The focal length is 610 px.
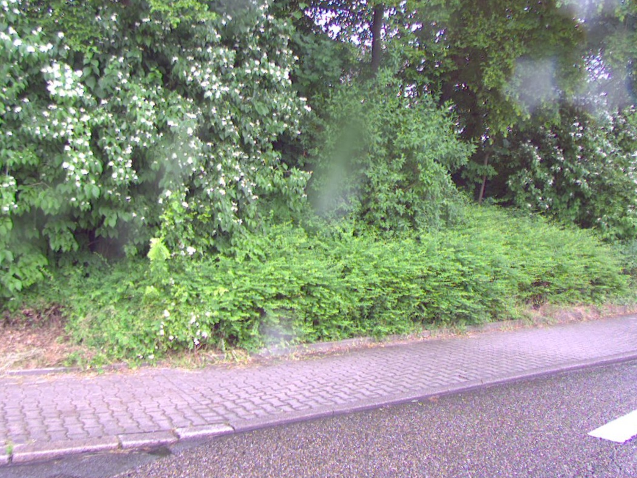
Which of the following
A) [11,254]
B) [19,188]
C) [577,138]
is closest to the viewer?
[11,254]

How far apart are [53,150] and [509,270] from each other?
6971mm

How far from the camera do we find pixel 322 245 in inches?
344

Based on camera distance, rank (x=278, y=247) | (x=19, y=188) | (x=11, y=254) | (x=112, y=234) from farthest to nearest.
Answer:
(x=278, y=247), (x=112, y=234), (x=19, y=188), (x=11, y=254)

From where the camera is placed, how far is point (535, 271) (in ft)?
36.4

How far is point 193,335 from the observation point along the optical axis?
253 inches

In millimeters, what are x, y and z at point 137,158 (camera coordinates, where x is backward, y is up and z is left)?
(-6899, 908, 2126)

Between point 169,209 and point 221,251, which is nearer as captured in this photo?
point 169,209

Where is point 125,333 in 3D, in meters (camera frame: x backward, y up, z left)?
(-6.40, -0.99, 2.11)

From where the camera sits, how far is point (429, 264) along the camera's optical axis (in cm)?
878

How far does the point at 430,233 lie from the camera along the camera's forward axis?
921 cm

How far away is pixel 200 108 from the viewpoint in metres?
7.33

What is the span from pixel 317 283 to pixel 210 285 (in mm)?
1550

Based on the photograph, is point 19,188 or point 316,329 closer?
point 19,188

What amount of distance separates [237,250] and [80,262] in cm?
201

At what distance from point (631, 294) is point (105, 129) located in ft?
35.8

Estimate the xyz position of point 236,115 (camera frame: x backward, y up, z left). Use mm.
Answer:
(-7942, 1573, 1098)

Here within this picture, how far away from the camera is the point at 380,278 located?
821cm

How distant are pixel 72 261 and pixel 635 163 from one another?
12113 mm

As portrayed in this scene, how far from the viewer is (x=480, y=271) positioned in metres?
9.43

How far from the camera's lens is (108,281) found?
22.8ft

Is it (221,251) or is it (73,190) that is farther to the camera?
(221,251)

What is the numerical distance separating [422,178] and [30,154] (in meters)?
5.76
